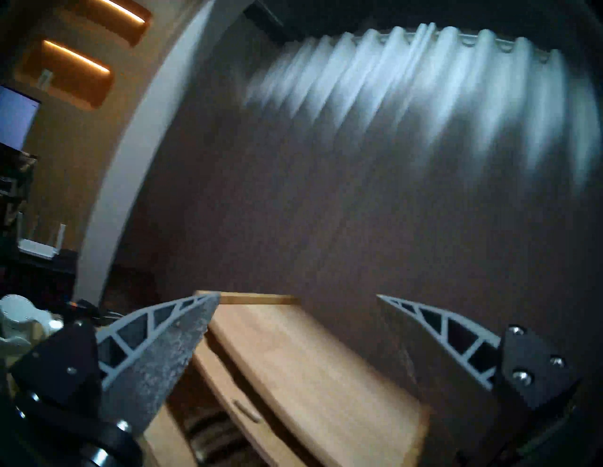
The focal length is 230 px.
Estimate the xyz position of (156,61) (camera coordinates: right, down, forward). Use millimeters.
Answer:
(-810, -974, 1104)

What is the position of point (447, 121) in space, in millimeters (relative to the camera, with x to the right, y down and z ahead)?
(729, -538, 1016)

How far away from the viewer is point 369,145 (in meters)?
1.203

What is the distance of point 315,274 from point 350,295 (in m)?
0.218

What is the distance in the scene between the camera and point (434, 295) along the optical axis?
34.90 inches

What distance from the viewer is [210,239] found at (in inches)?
71.35

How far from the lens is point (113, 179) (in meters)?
1.161

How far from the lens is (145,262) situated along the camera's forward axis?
2.195 m

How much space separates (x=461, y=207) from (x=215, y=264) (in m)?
1.572

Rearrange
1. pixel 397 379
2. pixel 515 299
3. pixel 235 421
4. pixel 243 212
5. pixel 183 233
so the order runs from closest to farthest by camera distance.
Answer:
pixel 235 421, pixel 515 299, pixel 397 379, pixel 243 212, pixel 183 233

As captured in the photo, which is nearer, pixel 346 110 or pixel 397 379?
pixel 397 379

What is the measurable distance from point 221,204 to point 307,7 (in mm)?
2470

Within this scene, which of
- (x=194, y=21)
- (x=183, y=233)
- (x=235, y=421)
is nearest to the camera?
(x=235, y=421)

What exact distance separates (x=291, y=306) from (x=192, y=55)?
1461 mm

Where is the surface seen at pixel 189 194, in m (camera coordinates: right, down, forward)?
(-1.089, -0.376, 2.232)

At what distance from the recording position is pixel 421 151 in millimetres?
1071

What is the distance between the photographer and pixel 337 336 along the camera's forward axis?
1.047 metres

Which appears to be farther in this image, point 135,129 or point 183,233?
point 183,233

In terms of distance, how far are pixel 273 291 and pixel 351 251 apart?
516mm

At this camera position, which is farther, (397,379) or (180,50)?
(180,50)

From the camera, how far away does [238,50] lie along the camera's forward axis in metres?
2.038

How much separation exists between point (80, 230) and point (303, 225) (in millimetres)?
1315

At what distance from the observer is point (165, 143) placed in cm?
194.9
